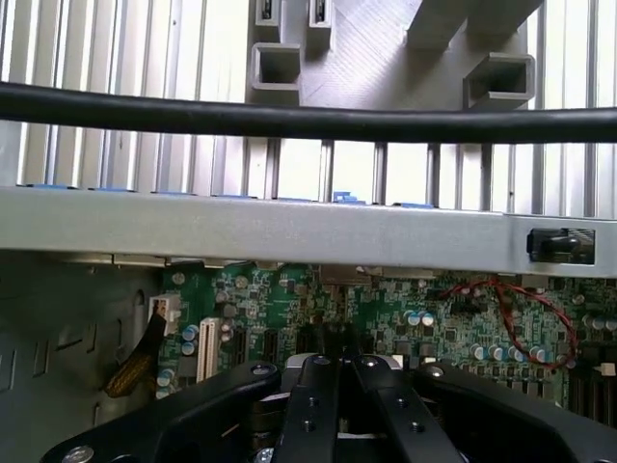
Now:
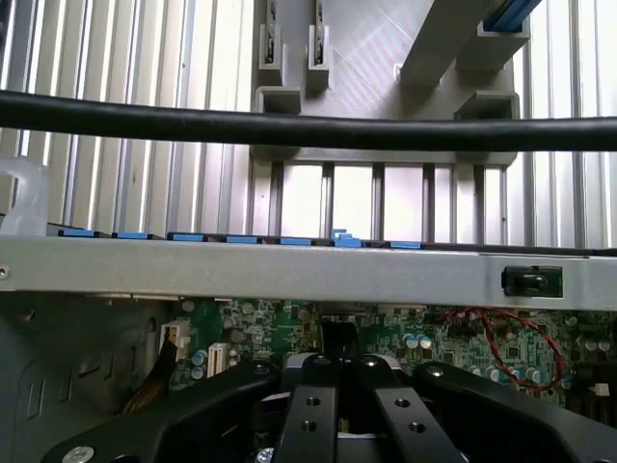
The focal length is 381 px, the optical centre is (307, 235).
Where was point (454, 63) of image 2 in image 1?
[465, 24]
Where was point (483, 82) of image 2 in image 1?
[496, 44]
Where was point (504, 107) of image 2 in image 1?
[518, 70]
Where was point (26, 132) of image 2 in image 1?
hidden
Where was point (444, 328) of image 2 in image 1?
[447, 305]
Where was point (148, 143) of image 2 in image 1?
hidden
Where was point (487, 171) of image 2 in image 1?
[495, 145]
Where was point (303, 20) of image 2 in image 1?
out of view
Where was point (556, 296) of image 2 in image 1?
[588, 262]
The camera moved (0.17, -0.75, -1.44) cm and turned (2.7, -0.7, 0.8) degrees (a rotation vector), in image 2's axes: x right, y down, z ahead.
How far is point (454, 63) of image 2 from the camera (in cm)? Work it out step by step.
In image 1: (465, 24)
Lens distortion: small
Without the rotation = (465, 24) rotated by (-2.7, 0.7, -0.8) degrees = (464, 44)
Shift in y = 44 - 63 = -19 px
Pixels from centre = 44 - 235 = -191 px
Depth = (focal length · move down - pixels from centre · move ahead) / shift = (381 · (-0.75) - (-191) · (-1.44)) / (-19) = (-285.75 - 275.04) / (-19) = -560.79 / (-19) = 29.5 cm
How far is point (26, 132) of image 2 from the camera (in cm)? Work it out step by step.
In image 1: hidden, so can't triangulate
Depth by eye ≈ 29.4 cm
